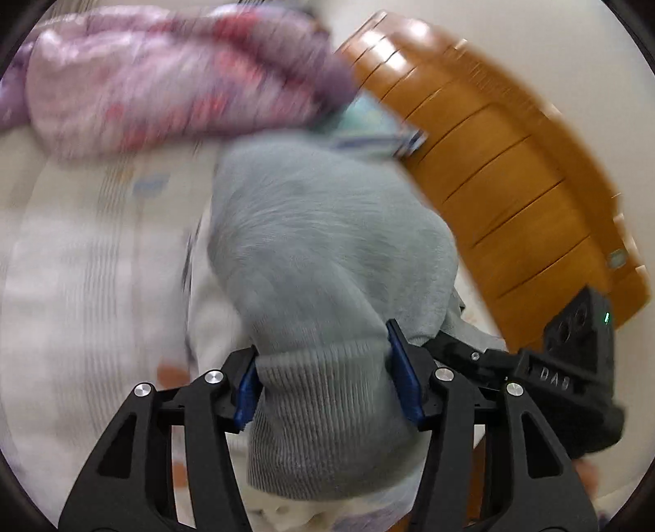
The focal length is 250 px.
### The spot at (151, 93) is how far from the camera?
24.9 centimeters

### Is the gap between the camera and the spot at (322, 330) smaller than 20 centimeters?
Yes

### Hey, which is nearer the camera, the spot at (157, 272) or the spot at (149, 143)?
The spot at (157, 272)

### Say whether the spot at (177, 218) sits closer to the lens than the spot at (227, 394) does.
No

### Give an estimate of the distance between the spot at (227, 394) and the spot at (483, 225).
70.8 centimeters

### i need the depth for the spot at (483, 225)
58.8 centimeters

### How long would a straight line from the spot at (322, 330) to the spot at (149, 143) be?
43.6 centimeters

